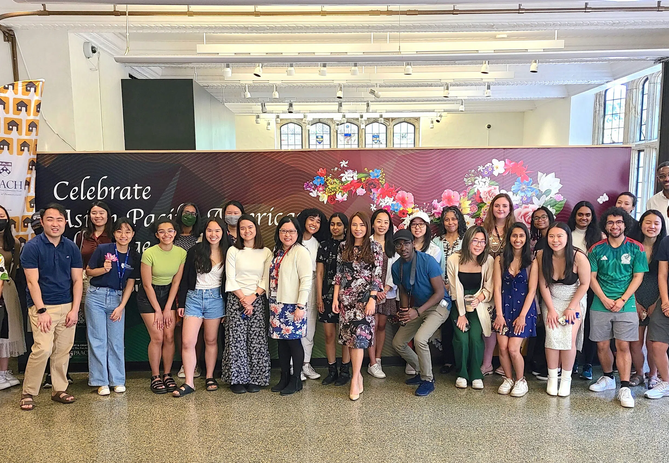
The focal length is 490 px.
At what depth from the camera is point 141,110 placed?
7085 millimetres

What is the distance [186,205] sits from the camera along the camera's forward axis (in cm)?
456

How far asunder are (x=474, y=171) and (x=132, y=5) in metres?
3.58

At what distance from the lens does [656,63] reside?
7025 mm

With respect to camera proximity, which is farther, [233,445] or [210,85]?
[210,85]

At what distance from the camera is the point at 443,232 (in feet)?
14.9

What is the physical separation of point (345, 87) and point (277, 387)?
23.5 feet

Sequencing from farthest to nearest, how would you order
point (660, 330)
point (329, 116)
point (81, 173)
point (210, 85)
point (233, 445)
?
point (329, 116), point (210, 85), point (81, 173), point (660, 330), point (233, 445)

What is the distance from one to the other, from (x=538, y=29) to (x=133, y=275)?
5.31 m

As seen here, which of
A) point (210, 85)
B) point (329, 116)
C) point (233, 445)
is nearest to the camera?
point (233, 445)

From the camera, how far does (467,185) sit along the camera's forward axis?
477 cm

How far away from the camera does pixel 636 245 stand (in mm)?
3910

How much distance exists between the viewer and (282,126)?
15.0m

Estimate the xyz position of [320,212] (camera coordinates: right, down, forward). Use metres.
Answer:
(-0.12, -0.17, 4.33)

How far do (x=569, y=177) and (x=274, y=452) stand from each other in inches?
145

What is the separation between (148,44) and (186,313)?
16.1 ft

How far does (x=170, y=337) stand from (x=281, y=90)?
7157 millimetres

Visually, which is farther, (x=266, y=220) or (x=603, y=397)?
(x=266, y=220)

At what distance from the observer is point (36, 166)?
4677 mm

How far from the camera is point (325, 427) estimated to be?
138 inches

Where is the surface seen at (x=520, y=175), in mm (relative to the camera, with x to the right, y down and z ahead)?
(1818, -545, 4770)

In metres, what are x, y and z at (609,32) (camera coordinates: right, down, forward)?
(3.89, -2.81, 6.85)

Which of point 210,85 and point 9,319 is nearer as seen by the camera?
point 9,319
